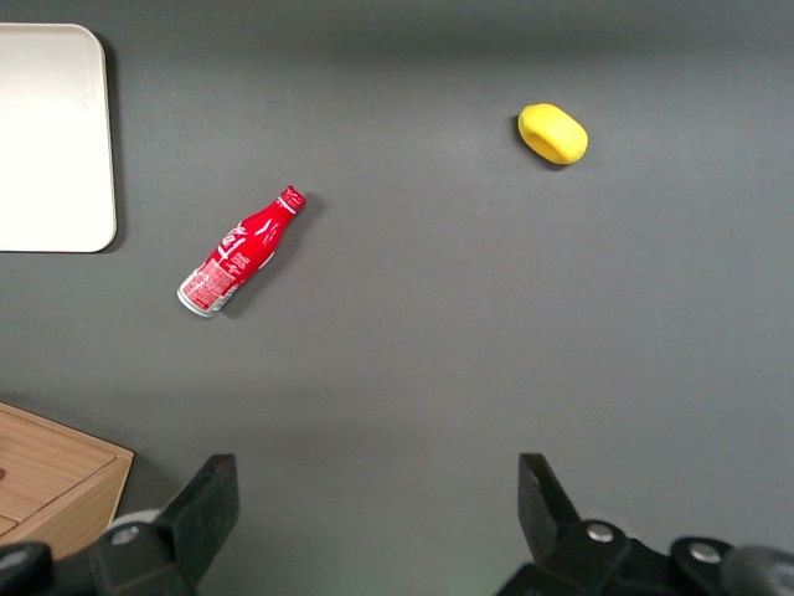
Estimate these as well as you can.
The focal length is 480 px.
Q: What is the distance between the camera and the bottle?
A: The bottle sits about 0.543 meters away.
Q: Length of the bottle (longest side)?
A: About 0.190 meters.
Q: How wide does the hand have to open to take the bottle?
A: That'd be about 0.053 meters.
